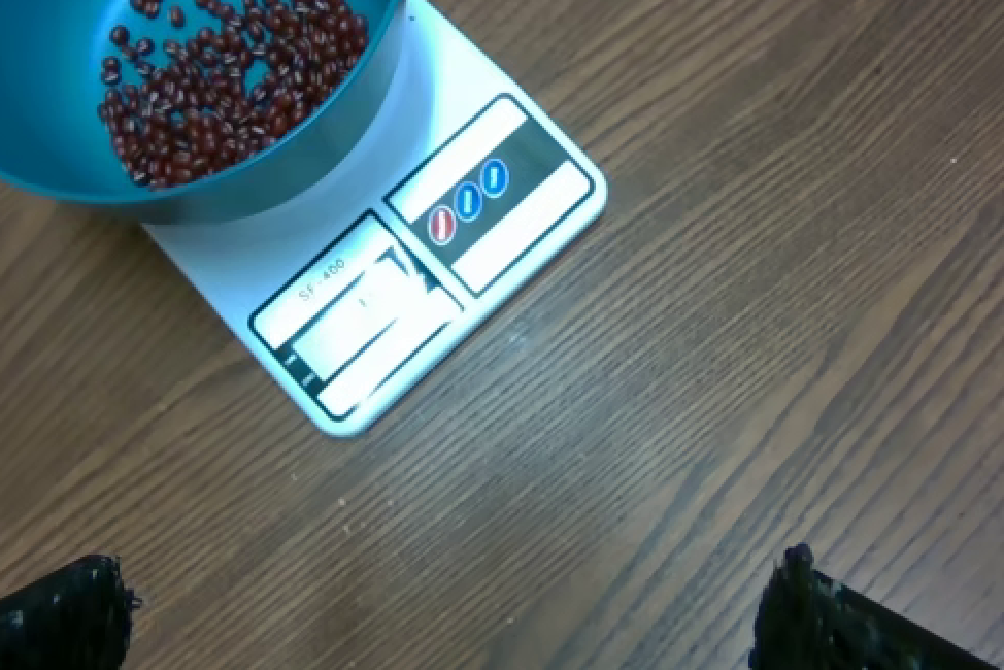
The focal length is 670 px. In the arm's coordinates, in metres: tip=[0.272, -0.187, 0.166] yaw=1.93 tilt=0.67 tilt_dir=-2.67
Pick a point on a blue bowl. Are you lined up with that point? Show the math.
Blue bowl: pixel (1, 48)
Where the gripper would land if it went straight down: (491, 534)
Offset right in the picture ≈ -0.170 m
Offset up in the picture ≈ 0.170 m
Picture right, in the arm's axes = (cos(yaw), sin(yaw)) = (cos(1.93), sin(1.93)) = (-0.352, 0.936)
Picture up, in the arm's axes = (-sin(yaw), cos(yaw)) = (-0.936, -0.352)
Move = offset right × picture right + offset up × picture up = -0.170 × (-0.352, 0.936) + 0.170 × (-0.936, -0.352) = (-0.099, -0.219) m
New position = tip + move = (0.272, -0.187) + (-0.099, -0.219) = (0.173, -0.406) m
Length of the move = √((-0.099)² + (-0.219)²) = 0.240 m
Lined up (within 0.02 m)? 0.240 ≥ 0.02, so no
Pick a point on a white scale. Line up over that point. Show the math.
White scale: pixel (353, 281)
Where the gripper would land if it went straight down: (491, 534)
Offset right in the picture ≈ -0.053 m
Offset up in the picture ≈ 0.098 m
Picture right, in the arm's axes = (cos(yaw), sin(yaw)) = (cos(1.93), sin(1.93)) = (-0.352, 0.936)
Picture up, in the arm's axes = (-sin(yaw), cos(yaw)) = (-0.936, -0.352)
Move = offset right × picture right + offset up × picture up = -0.053 × (-0.352, 0.936) + 0.098 × (-0.936, -0.352) = (-0.073, -0.084) m
New position = tip + move = (0.272, -0.187) + (-0.073, -0.084) = (0.199, -0.271) m
Length of the move = √((-0.073)² + (-0.084)²) = 0.111 m
Lined up to begin with (within 0.02 m)? 0.111 ≥ 0.02, so no
